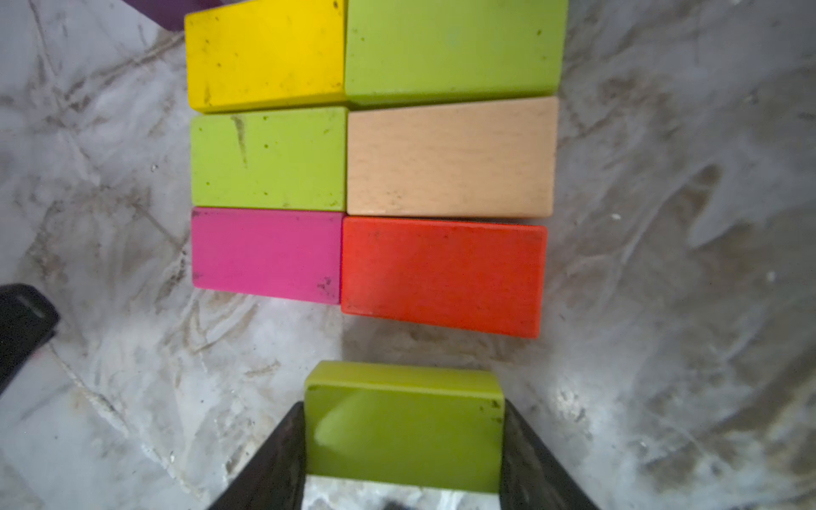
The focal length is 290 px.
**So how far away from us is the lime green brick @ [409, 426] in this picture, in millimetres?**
Depth: 84 millimetres.

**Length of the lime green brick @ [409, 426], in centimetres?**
My estimate is 5.9 centimetres.

